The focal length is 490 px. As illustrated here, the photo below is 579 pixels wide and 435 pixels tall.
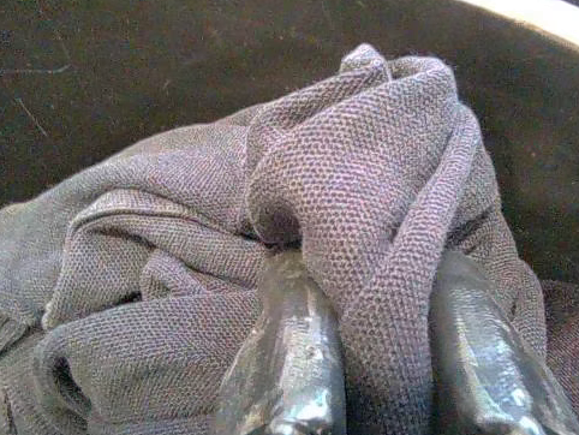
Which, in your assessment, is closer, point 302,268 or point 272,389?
point 272,389

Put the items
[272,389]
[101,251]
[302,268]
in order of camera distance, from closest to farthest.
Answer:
[272,389] < [302,268] < [101,251]

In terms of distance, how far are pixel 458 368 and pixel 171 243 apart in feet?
0.236

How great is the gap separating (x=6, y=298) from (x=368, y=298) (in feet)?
0.371

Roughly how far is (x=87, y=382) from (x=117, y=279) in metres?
0.023

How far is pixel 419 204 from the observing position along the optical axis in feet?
0.260

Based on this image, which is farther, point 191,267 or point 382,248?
point 191,267

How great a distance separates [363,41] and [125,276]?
79 millimetres

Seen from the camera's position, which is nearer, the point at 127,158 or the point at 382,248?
the point at 382,248

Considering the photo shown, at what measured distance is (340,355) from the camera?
6.3cm

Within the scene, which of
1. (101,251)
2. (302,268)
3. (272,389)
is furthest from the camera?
(101,251)

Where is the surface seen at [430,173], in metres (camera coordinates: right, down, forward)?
(0.026, -0.008, 0.087)

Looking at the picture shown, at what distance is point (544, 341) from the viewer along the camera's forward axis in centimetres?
9.6

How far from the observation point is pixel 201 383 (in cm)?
9.8

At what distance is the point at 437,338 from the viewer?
65 mm

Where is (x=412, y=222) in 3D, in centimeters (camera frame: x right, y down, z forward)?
(2.0, 0.1, 7.6)

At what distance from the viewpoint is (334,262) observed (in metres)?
0.070

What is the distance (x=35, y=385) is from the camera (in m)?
0.126

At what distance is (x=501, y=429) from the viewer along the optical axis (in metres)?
0.053

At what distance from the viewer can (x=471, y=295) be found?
0.229ft

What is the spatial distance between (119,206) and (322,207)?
6.2 cm

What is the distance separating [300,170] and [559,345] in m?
0.077

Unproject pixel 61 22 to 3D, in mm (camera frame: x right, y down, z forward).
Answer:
(-68, -58, 151)
